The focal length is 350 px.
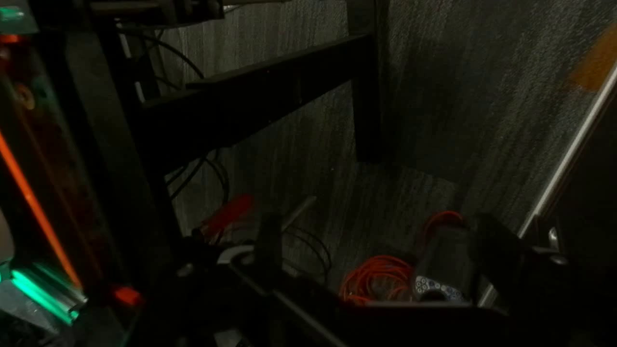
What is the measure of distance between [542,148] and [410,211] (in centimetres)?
40.0

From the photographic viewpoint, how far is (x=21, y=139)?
9.44 inches

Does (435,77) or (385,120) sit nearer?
(435,77)

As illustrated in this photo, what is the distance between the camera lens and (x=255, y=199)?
140.0cm

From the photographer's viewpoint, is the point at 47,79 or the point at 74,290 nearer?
the point at 47,79

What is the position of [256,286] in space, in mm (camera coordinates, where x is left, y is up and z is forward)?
(16, -32, 102)

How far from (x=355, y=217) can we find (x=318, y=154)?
0.843 feet

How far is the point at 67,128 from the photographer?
0.809 feet

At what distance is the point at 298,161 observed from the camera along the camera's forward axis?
1.224 metres

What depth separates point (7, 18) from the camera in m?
0.194

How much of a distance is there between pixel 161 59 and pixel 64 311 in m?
1.127

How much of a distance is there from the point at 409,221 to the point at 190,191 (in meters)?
0.914

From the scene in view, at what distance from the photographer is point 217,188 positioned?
142.9cm

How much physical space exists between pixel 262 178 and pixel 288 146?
19.3cm

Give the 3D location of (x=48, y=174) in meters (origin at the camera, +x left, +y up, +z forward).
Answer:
(0.188, 0.001, 0.254)

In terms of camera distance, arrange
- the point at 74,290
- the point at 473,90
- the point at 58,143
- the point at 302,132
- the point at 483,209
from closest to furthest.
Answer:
the point at 58,143 → the point at 74,290 → the point at 473,90 → the point at 483,209 → the point at 302,132

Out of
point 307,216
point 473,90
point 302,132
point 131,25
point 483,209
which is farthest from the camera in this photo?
point 307,216

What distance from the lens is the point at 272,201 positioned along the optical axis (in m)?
1.363

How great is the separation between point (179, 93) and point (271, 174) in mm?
924

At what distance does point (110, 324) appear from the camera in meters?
0.305

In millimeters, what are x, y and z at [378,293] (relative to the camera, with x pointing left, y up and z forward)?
(-249, -433, 1301)

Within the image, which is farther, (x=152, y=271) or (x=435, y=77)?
(x=435, y=77)

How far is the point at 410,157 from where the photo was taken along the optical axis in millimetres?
1052
